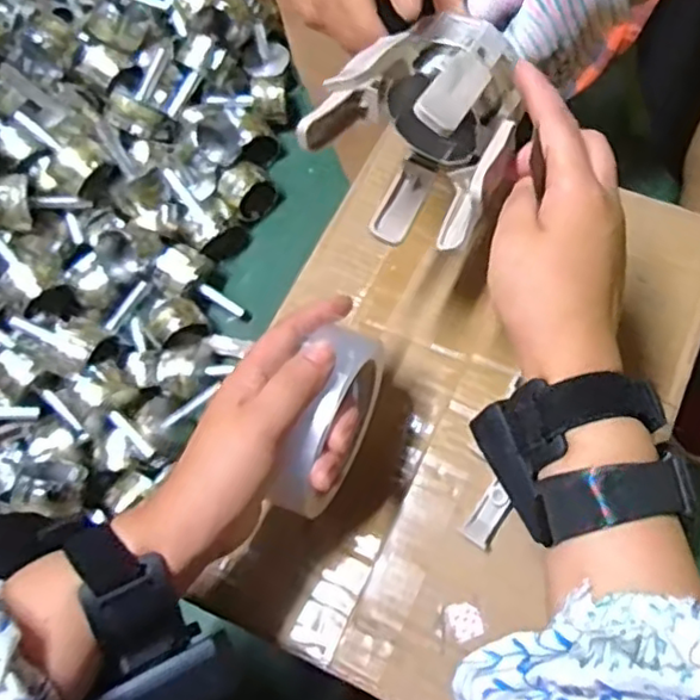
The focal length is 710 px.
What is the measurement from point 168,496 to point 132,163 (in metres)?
0.603

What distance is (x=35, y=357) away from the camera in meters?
0.783

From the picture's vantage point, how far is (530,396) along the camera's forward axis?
0.301 meters

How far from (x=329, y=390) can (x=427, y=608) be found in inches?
6.01

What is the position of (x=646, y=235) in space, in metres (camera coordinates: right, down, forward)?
(0.215, -0.083, 0.486)

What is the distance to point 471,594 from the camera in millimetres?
427

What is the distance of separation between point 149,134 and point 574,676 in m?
0.821

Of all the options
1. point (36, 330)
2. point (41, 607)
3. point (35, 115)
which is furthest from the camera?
point (35, 115)

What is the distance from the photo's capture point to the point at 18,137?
873 millimetres

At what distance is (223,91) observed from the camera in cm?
92.8

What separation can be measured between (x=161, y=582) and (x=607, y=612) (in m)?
0.199

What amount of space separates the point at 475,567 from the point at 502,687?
0.174 m

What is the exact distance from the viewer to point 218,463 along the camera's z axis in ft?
1.166

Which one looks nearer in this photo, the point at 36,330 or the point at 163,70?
the point at 36,330

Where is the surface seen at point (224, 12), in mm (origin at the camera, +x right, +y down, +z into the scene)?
(-151, -421, 892)

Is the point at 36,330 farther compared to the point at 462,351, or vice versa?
the point at 36,330

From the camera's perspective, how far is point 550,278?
0.298m

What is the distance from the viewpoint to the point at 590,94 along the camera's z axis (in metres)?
0.856

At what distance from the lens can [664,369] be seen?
448 mm

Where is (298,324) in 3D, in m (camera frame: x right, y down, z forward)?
(-0.026, -0.015, 0.401)

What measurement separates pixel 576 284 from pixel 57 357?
0.618m

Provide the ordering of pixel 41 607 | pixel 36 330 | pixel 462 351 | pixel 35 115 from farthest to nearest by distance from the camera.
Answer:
pixel 35 115 > pixel 36 330 > pixel 462 351 > pixel 41 607
